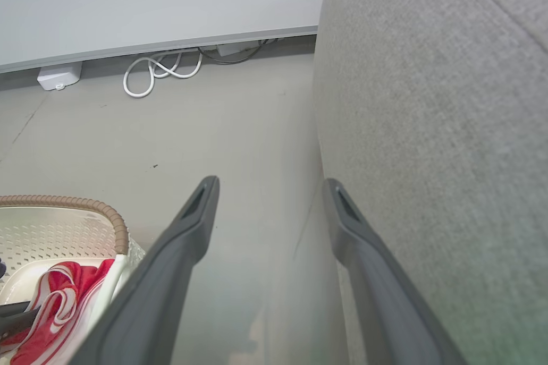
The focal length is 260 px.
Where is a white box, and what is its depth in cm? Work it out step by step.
Position in the image: (59, 75)
Endpoints: (38, 80), (80, 73)
Apparent size = √((80 − 38)² + (80 − 73)²) = 43 px
Real size ≈ 9.8 cm
Depth = focal length × real size ÷ apparent size = 260 × 9.8 ÷ 43 = 59.3 cm
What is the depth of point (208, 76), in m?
0.62
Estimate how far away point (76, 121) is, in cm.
56.7
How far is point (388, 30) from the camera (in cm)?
14.7
